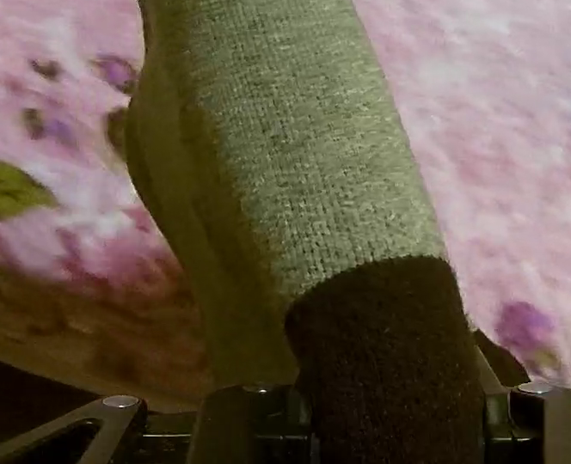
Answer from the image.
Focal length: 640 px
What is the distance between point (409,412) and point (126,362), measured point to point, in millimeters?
440 mm
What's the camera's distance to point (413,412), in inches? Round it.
3 in
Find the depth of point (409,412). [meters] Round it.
0.09 m
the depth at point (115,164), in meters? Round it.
0.49 m
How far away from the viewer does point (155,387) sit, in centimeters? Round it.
51 cm
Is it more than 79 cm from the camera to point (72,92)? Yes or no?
No
